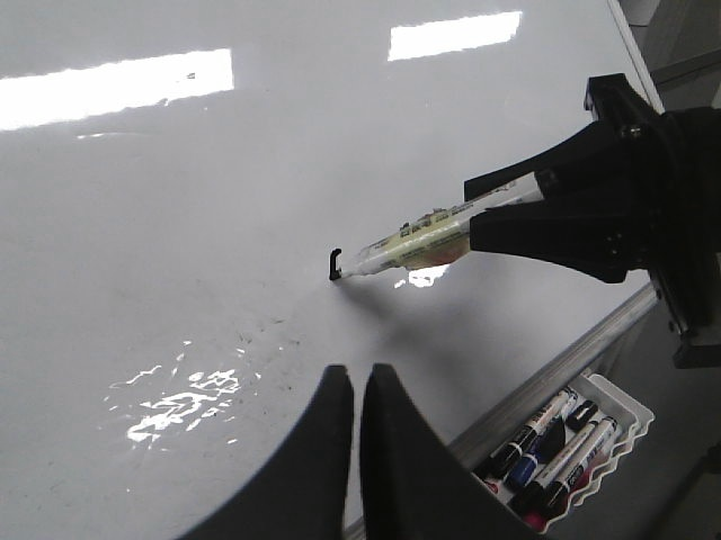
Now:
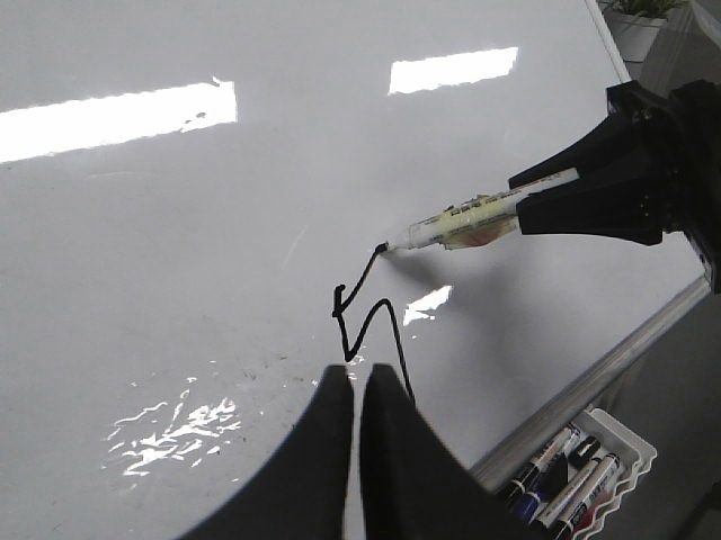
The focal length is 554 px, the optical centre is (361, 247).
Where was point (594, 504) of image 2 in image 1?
[590, 466]
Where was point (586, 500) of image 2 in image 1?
[583, 461]
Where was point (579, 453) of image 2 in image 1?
[577, 417]
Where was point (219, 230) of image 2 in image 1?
[212, 196]
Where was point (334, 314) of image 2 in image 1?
[329, 280]
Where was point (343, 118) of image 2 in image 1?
[338, 82]
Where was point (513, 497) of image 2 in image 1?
[510, 460]
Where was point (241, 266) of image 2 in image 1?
[236, 232]
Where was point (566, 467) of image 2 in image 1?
[563, 430]
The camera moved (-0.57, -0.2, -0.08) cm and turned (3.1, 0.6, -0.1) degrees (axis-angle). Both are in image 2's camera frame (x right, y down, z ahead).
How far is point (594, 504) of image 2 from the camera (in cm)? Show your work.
Same point in image 1: (590, 466)
Lens distortion: small
Corrected for the turn = (590, 466) rotated by (-3.1, -0.6, 0.1) degrees = (588, 501)
Disparity in x = 588 - 594 = -6 px, too small to triangulate
Depth by eye ≈ 51.1 cm
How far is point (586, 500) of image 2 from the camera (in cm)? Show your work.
Same point in image 1: (583, 461)
Lens distortion: small
Corrected for the turn = (583, 461) rotated by (-3.1, -0.6, 0.1) degrees = (581, 496)
Disparity in x = 581 - 586 = -5 px, too small to triangulate
Depth by eye ≈ 50.7 cm
